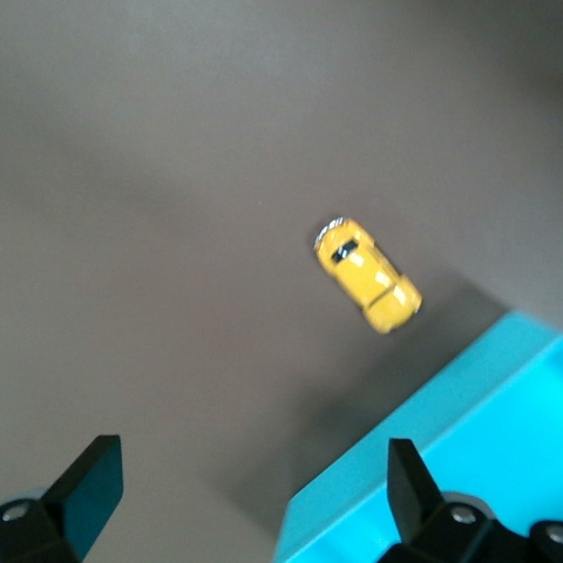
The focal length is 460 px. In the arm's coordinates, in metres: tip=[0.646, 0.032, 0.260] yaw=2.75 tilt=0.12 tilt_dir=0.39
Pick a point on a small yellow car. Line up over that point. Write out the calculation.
Small yellow car: pixel (386, 296)
Where the gripper would land: (299, 290)
Error right in the picture ≈ 0.077 m
Error up in the picture ≈ 0.000 m
Picture right, in the arm's axes = (cos(yaw), sin(yaw)) = (cos(2.75), sin(2.75)) = (-0.924, 0.382)
Picture up, in the arm's axes = (-sin(yaw), cos(yaw)) = (-0.382, -0.924)
Move = error right × picture right + error up × picture up = 0.077 × (-0.924, 0.382) + 0.000 × (-0.382, -0.924) = (-0.071, 0.029) m
New position = tip + move = (0.646, 0.032) + (-0.071, 0.029) = (0.575, 0.061) m
Length of the move = √((-0.071)² + 0.029²) = 0.077 m
Lined up to begin with (within 0.02 m)? 0.077 ≥ 0.02, so no
